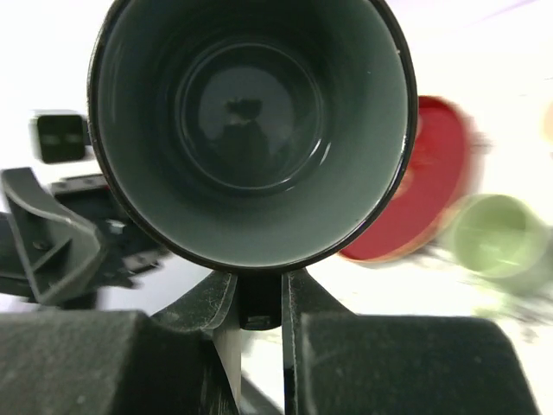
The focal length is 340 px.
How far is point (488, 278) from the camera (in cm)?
31.5
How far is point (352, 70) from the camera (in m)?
0.117
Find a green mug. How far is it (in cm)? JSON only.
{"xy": [498, 239], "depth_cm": 39.2}
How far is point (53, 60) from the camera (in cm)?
65.5
